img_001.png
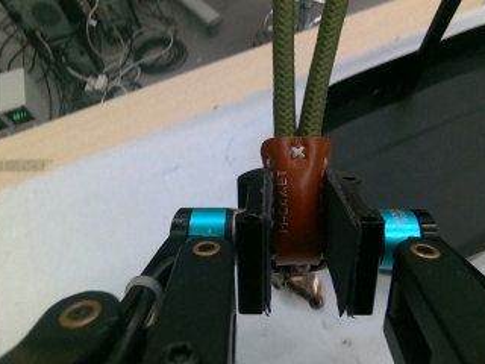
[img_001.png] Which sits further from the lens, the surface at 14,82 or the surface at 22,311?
The surface at 14,82
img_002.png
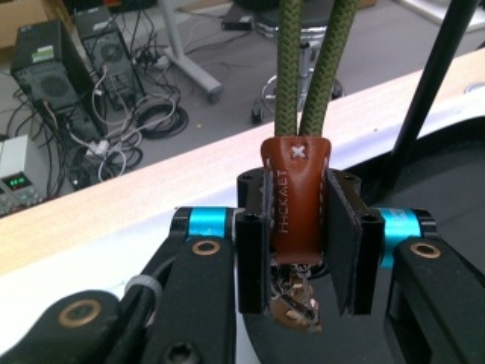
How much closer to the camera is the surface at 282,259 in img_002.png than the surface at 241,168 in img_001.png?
6.5 inches
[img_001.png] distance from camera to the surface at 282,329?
~7.6 inches
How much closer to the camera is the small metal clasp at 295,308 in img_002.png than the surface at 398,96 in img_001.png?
7.3 inches
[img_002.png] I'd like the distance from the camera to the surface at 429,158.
~10.8 inches
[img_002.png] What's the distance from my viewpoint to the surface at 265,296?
~3.1 inches
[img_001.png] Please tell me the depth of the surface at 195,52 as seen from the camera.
~56.3 inches
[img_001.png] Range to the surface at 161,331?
~2.0 inches
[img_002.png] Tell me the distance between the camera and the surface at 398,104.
~14.4 inches
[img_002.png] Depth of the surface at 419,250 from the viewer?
~2.7 inches
